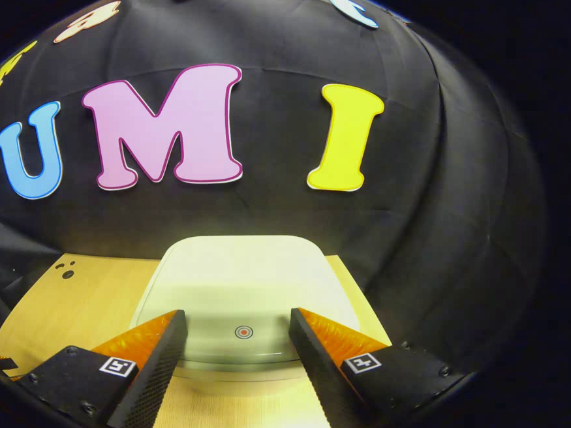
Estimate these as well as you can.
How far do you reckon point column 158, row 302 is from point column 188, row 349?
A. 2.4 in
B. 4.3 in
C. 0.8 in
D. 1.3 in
A
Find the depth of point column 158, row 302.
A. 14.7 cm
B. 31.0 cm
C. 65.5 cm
A
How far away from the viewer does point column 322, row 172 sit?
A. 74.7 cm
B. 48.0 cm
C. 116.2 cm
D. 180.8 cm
B
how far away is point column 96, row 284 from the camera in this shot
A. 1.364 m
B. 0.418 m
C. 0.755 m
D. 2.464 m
B
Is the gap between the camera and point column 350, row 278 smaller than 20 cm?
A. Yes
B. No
B
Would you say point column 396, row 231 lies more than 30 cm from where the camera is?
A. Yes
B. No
A
